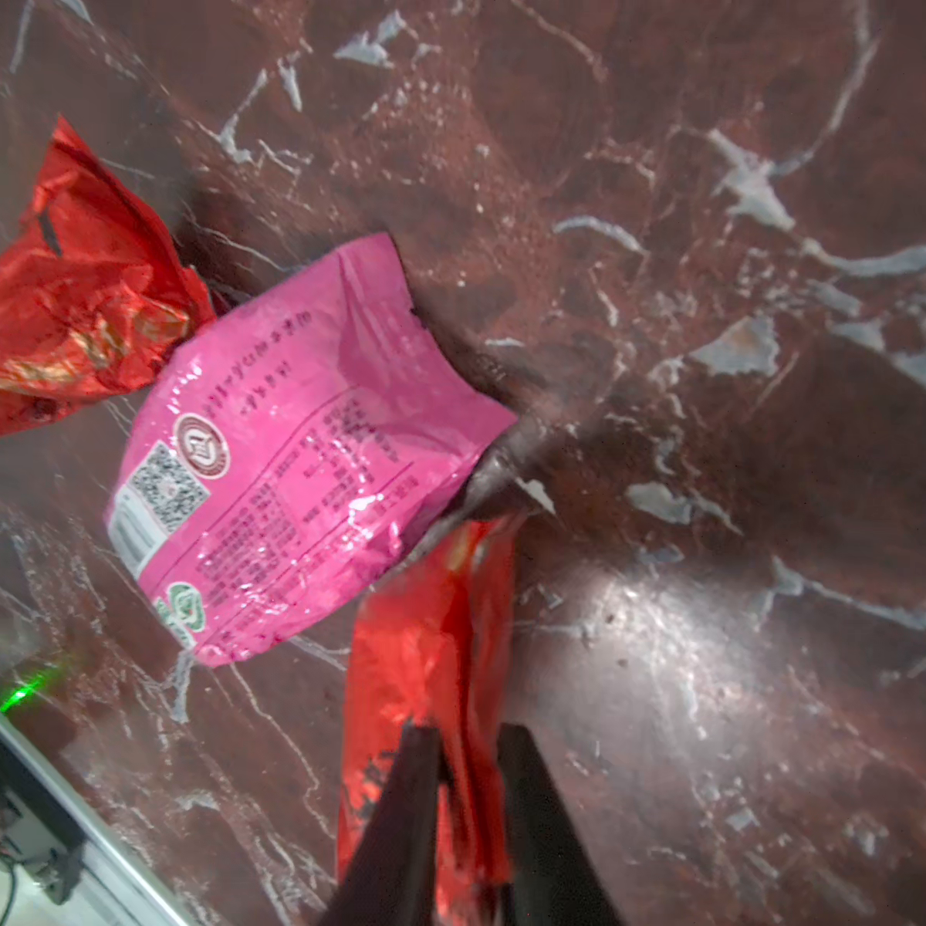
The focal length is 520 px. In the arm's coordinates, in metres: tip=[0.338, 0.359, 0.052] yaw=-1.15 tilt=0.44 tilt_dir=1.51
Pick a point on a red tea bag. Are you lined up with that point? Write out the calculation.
Red tea bag: pixel (63, 329)
Spot straight below the gripper: (528, 631)
Offset right in the image ≈ -0.119 m
Offset up in the image ≈ 0.067 m
Image right, in the arm's axes = (cos(yaw), sin(yaw)) = (cos(-1.15), sin(-1.15)) = (0.408, -0.913)
Image up, in the arm's axes = (-sin(yaw), cos(yaw)) = (0.913, 0.408)
Move = offset right × image right + offset up × image up = -0.119 × (0.408, -0.913) + 0.067 × (0.913, 0.408) = (0.013, 0.136) m
Target = tip + move = (0.338, 0.359) + (0.013, 0.136) = (0.351, 0.495) m
Distance to move = √(0.013² + 0.136²) = 0.137 m
Lined up (within 0.02 m)? 0.137 ≥ 0.02, so no
